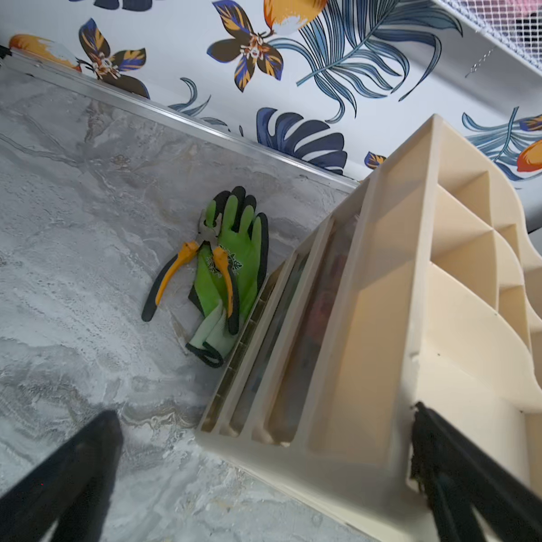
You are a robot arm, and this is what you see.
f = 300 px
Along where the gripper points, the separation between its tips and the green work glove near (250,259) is 30.7 cm.
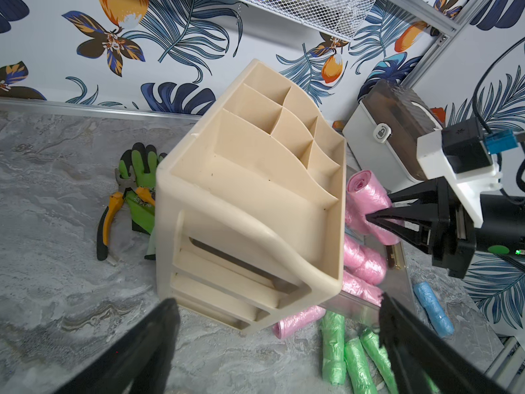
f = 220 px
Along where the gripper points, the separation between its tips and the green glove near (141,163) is 33.6 cm.
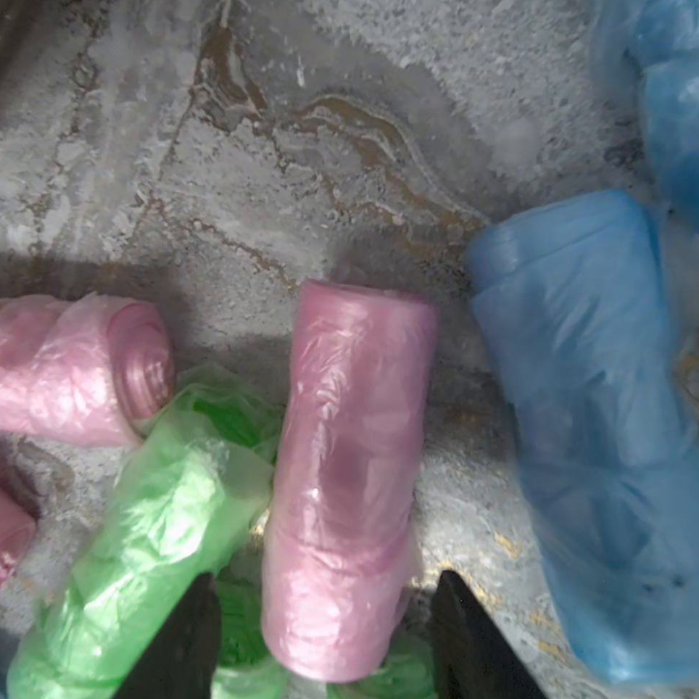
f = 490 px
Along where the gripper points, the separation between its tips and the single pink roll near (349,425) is 3.8 cm.
